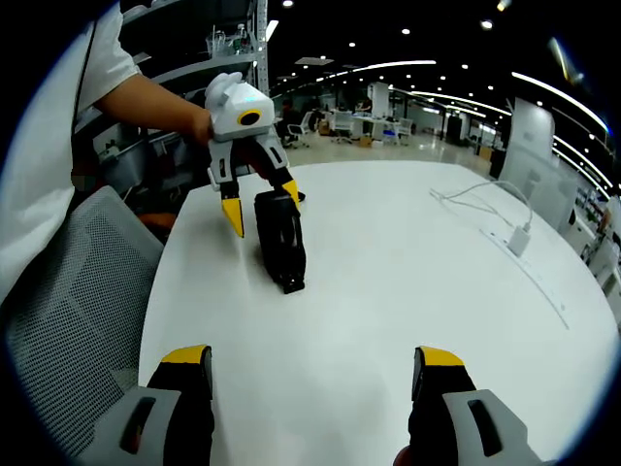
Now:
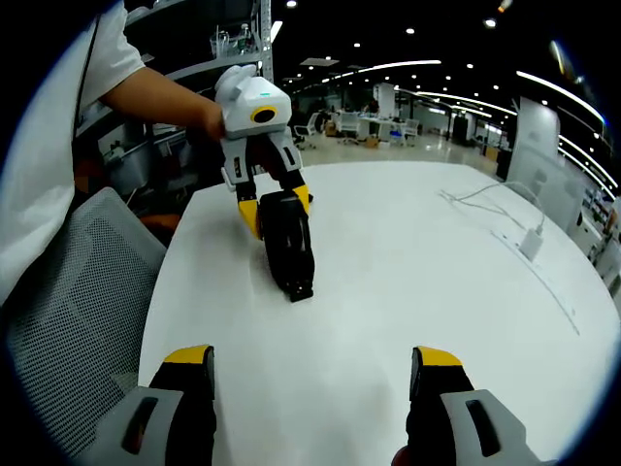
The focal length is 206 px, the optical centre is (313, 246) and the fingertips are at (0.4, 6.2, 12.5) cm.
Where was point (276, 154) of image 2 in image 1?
[263, 154]
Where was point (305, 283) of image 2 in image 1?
[297, 276]
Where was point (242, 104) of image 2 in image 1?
[229, 108]
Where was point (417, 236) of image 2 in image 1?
[406, 233]
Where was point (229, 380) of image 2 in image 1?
[226, 379]
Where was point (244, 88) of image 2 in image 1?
[231, 94]
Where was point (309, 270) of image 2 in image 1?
[300, 264]
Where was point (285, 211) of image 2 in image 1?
[279, 209]
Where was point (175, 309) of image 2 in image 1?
[173, 304]
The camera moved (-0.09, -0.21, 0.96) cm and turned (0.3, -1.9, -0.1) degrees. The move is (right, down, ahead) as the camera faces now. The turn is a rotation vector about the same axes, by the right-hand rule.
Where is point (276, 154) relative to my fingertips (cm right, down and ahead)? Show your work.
Same point in image 1: (263, 154)
Lens distortion: small
With the camera's turn undone = (263, 154) rotated by (-0.3, 1.9, 0.1) degrees = (270, 156)
Parallax in x = 270 - 276 = -6 px, too small to triangulate
Depth ~ 23.7 cm
Right of the camera ~ -4.7 cm
Down from the camera ~ -11.4 cm
From the fingertips = (right, down, depth) - fingertips = (-4.7, -11.4, 23.7) - (0.4, 6.2, 12.5) = (-5.1, -17.6, 11.2) cm
If I closed now, would that point be between the fingertips? no
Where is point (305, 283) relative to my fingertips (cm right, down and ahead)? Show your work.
Same point in image 1: (297, 276)
Lens distortion: small
With the camera's turn undone = (297, 276) rotated by (-0.3, 1.9, 0.1) degrees = (304, 277)
Parallax in y = 277 - 283 = -6 px, too small to triangulate
Depth ~ 20.5 cm
Right of the camera = (x - centre x) * depth / focal length = (305 - 313) * 20.5 / 206 = -0.8 cm
Down from the camera = (y - centre y) * depth / focal length = (283 - 246) * 20.5 / 206 = 3.7 cm
From the fingertips = (right, down, depth) - fingertips = (-0.8, 3.7, 20.5) - (0.4, 6.2, 12.5) = (-1.2, -2.5, 8.0) cm
If I closed now, would that point be between the fingertips? no
